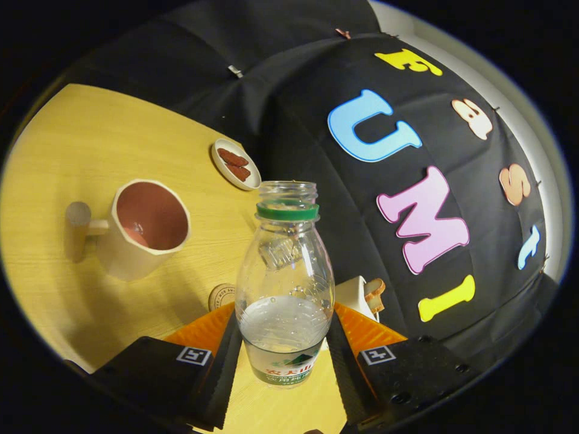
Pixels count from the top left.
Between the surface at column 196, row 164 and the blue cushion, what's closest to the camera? Not in view.
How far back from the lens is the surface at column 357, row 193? 24.8 inches.
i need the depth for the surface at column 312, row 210 3.8 inches.
